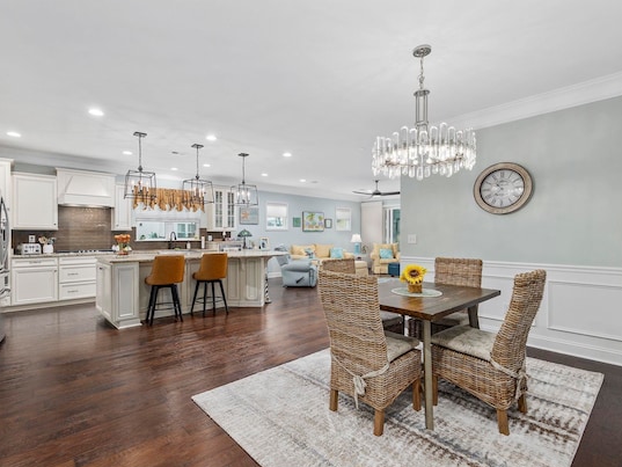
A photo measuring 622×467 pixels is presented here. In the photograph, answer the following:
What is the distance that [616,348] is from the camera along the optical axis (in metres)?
3.23

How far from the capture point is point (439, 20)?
227cm

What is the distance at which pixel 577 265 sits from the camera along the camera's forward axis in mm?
3428

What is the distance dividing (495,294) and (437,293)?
50 cm

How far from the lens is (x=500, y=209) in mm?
3852

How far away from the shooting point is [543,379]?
2843 millimetres

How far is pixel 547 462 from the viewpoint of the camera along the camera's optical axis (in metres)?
1.82

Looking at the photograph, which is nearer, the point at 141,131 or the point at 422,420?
the point at 422,420

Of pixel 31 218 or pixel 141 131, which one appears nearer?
pixel 141 131

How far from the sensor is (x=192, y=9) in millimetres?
2113

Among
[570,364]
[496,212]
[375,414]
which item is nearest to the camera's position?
[375,414]

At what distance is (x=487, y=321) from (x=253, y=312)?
3.14 meters

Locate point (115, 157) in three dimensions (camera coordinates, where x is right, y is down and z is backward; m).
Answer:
(-3.48, -1.35, -5.88)

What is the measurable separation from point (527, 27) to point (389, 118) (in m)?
1.85

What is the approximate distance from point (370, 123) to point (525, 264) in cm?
239

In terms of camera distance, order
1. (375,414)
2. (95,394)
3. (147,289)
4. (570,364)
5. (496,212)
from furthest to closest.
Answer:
(147,289), (496,212), (570,364), (95,394), (375,414)

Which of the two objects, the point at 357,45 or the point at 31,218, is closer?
the point at 357,45

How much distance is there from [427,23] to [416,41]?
0.19m

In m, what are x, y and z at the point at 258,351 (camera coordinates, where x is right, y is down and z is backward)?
(-0.54, 1.22, -3.46)

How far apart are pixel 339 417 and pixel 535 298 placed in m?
1.42

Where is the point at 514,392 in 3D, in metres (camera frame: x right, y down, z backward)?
(1.24, 0.97, -2.12)

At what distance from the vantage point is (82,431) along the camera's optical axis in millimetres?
2010

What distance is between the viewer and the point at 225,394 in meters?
2.52
